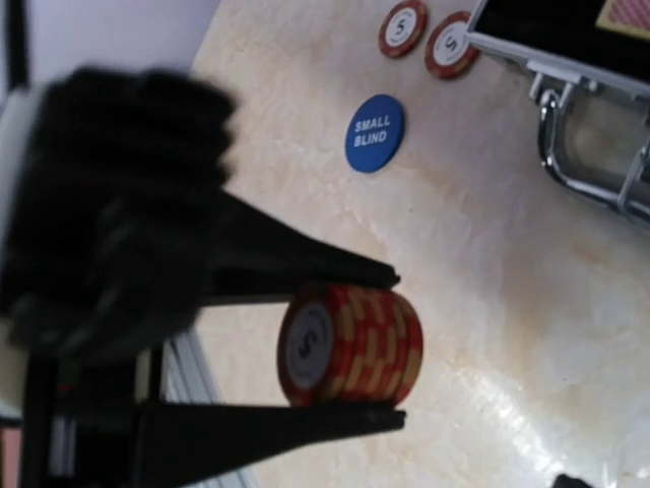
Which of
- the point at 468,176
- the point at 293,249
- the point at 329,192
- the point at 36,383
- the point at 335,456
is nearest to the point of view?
the point at 36,383

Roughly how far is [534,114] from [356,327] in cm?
14.0

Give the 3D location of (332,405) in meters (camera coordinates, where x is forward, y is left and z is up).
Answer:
(0.139, -0.003, -0.044)

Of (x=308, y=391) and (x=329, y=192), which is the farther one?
(x=329, y=192)

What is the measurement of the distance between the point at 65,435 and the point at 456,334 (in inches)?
6.74

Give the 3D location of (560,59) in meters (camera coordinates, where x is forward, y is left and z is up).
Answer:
(0.174, -0.088, 0.068)

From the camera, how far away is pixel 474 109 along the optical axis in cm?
24.7

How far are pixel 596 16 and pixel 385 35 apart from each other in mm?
161

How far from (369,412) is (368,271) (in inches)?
1.68

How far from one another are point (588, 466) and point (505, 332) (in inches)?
2.50

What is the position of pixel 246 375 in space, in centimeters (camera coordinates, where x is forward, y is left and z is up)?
(37.1, 5.4, -9.6)

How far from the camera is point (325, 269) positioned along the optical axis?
0.152 metres

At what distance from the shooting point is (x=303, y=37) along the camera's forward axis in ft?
1.322

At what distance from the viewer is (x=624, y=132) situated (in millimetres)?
182

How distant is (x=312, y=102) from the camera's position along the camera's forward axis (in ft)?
1.219

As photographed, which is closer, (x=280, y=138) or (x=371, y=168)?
(x=371, y=168)

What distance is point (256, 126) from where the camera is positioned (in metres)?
0.437

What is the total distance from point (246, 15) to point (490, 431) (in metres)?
0.467

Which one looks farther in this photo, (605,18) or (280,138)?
(280,138)

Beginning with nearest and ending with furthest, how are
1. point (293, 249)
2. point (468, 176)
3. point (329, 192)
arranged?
point (293, 249) < point (468, 176) < point (329, 192)

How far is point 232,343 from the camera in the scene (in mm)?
398

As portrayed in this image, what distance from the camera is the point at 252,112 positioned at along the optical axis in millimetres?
448

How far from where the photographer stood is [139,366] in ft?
0.396
